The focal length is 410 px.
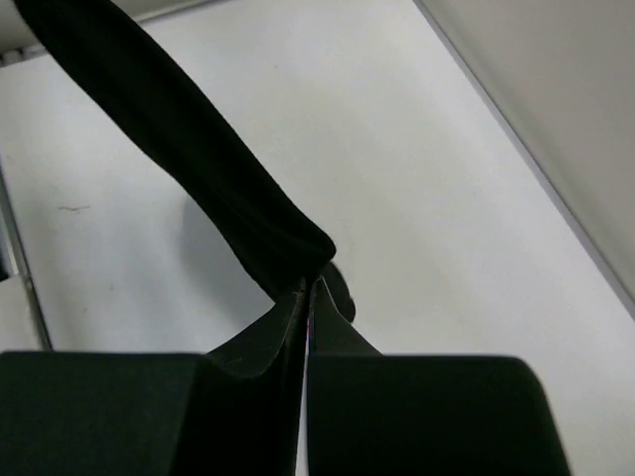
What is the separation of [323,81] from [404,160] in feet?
0.595

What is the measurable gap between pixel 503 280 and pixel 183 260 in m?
0.433

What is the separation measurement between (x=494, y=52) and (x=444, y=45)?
9.8 centimetres

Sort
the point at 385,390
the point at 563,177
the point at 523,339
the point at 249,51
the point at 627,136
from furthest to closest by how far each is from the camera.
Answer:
the point at 249,51
the point at 563,177
the point at 523,339
the point at 627,136
the point at 385,390

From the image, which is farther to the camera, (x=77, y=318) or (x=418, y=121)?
(x=418, y=121)

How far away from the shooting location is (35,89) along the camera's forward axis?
1.951 feet

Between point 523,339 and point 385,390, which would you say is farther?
point 523,339

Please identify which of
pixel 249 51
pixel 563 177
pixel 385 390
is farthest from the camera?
pixel 249 51

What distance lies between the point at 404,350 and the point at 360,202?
209mm

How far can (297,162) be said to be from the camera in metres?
0.585

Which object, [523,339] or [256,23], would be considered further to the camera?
[256,23]

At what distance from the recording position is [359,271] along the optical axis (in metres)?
0.541

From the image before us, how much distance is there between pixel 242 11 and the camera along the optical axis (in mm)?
664

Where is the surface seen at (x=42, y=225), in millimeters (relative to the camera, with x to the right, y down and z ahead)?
(-361, -16, 534)

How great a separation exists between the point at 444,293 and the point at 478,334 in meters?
0.068

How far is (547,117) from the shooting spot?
564mm

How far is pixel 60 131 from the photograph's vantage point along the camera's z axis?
57.7 centimetres

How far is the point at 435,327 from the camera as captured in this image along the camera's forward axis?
1.724 feet

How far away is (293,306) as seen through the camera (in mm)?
110

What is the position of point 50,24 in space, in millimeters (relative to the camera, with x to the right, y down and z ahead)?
(-120, -96, 181)

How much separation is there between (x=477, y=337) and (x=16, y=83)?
0.748 m

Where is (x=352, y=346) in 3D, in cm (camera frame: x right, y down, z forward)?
(0.7, 2.2, 8.3)

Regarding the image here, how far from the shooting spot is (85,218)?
54.0cm
